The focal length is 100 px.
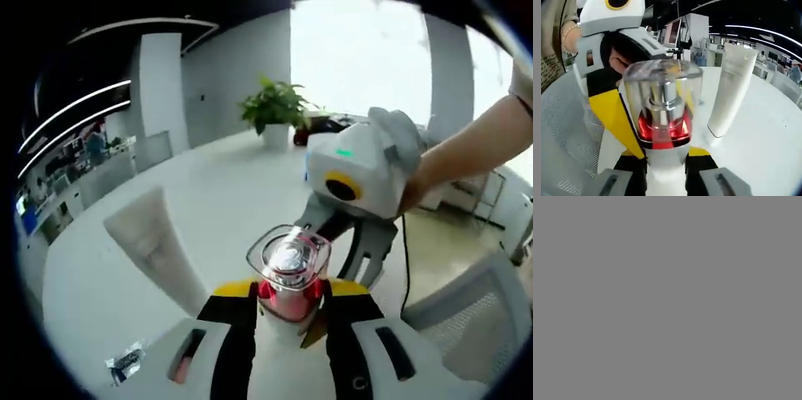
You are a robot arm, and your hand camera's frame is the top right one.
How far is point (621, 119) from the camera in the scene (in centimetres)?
5.8

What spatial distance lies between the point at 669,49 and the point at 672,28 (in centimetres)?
23.0

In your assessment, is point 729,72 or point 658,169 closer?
point 658,169

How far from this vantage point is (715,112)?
16.1 centimetres

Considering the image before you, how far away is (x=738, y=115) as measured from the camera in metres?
0.258

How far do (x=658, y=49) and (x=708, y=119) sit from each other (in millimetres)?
217

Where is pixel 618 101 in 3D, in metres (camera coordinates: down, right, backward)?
(0.002, -0.034, -0.058)

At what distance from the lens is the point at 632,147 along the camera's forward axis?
0.066 metres

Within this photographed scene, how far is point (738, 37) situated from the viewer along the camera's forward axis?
373.4cm

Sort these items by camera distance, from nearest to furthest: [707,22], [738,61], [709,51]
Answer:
[738,61]
[709,51]
[707,22]

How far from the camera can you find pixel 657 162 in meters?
0.073

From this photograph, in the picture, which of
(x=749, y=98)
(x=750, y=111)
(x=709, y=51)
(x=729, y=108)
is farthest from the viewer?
(x=709, y=51)

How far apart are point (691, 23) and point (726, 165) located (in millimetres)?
4858

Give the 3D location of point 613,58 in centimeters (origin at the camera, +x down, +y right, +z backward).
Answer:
(-5.5, -7.9, -11.7)

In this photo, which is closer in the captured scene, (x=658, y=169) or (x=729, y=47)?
(x=658, y=169)

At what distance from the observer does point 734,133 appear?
203 mm

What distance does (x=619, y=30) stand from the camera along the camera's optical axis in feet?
0.293

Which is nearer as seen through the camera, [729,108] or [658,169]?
[658,169]

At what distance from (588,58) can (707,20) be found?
5.394 m

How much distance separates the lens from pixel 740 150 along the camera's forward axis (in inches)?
6.24

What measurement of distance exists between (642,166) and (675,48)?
0.694 meters

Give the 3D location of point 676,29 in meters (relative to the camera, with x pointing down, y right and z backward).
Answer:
(-0.493, 0.043, -0.597)

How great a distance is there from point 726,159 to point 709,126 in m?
0.078
